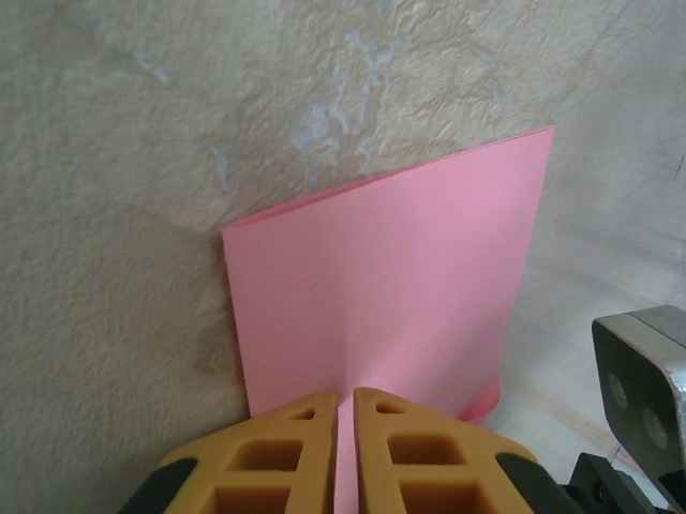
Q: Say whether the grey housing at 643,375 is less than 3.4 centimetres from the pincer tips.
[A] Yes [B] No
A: [B]
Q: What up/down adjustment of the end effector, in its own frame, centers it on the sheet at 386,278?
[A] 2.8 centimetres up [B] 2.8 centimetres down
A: [A]
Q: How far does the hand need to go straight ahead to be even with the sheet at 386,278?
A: 0.9 centimetres
